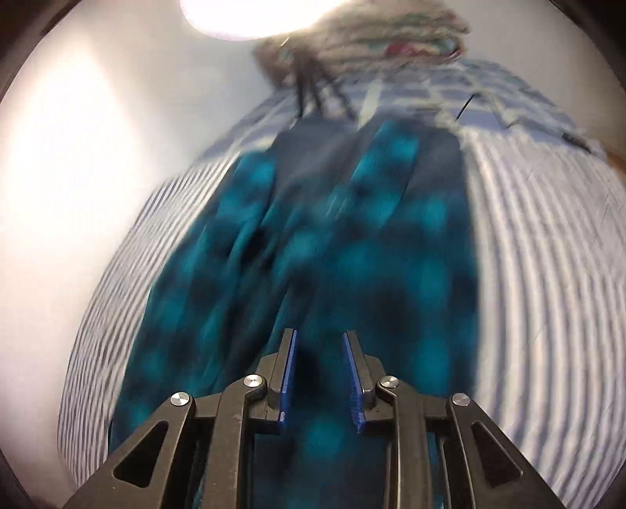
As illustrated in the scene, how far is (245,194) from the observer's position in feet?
0.814

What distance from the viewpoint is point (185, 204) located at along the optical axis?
37.2 centimetres

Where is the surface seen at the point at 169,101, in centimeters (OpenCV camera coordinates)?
(-37.4, -43.7, 43.0)

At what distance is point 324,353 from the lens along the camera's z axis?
13.0cm

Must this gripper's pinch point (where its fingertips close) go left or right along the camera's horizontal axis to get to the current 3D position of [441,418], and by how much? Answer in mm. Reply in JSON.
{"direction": "right", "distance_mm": 42}

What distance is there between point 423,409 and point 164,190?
1.872ft

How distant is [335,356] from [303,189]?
0.169 metres

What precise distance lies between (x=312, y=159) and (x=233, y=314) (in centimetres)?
19.7

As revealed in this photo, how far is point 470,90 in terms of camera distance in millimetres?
373

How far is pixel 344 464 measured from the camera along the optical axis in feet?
0.313

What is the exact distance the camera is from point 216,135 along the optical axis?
603mm

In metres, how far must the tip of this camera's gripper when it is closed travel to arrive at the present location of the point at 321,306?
0.022

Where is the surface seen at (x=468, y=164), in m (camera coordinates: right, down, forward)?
(0.183, -0.125, 0.224)

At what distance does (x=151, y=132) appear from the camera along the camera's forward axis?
41.7 cm

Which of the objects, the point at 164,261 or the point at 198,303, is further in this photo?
the point at 164,261

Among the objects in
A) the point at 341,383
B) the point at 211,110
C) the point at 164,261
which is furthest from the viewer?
the point at 211,110

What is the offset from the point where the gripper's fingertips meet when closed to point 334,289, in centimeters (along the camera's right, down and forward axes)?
(1.1, -2.5, 1.8)

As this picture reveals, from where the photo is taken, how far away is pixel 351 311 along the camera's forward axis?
137 mm

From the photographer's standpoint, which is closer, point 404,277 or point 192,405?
point 192,405

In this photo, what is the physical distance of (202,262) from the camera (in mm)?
202

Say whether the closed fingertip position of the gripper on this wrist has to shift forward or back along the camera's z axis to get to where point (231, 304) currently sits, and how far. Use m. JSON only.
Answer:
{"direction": "forward", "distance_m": 0.046}

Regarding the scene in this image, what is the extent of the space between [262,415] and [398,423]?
42 millimetres

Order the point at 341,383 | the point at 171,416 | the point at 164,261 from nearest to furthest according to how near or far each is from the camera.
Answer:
1. the point at 171,416
2. the point at 341,383
3. the point at 164,261

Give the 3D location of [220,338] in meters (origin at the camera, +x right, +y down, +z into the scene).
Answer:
(-0.068, 0.049, 0.161)

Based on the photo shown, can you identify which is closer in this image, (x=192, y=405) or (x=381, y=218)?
(x=192, y=405)

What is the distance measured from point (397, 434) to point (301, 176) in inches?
9.82

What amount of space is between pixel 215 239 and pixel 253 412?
0.586 ft
